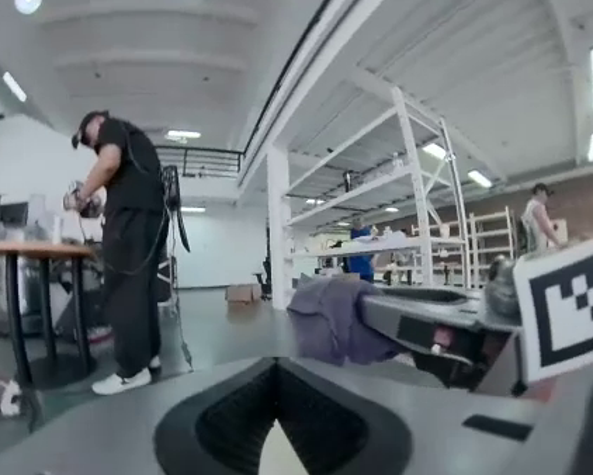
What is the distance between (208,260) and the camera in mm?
5511

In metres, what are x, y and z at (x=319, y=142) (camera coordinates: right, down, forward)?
(0.411, -1.613, 3.481)

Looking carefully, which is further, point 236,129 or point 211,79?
point 236,129

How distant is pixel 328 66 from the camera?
1711 millimetres

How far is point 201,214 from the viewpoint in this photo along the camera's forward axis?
5574mm

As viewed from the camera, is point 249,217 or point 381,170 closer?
point 381,170

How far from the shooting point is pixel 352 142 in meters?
1.644

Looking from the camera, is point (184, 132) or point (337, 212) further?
point (184, 132)

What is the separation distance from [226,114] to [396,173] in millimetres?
6616

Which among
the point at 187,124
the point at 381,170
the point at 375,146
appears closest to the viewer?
the point at 375,146

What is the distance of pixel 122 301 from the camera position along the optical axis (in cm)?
78.8

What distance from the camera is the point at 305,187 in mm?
2640

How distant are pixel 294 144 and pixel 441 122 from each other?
241.2cm

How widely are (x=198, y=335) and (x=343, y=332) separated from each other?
1.978m

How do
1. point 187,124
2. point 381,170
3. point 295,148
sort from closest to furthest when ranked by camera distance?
point 381,170 → point 295,148 → point 187,124

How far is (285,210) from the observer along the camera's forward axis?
9.750 feet

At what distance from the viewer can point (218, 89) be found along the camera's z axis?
16.668 feet

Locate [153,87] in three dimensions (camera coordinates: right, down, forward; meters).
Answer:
(-3.756, -4.213, 4.404)

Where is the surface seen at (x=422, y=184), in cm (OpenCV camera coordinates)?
(72.3, -30.7, 113.6)

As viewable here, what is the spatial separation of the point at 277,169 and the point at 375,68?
5.915 ft

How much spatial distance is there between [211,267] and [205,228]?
44.19 inches

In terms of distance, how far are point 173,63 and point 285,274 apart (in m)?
5.709

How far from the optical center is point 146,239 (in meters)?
0.909
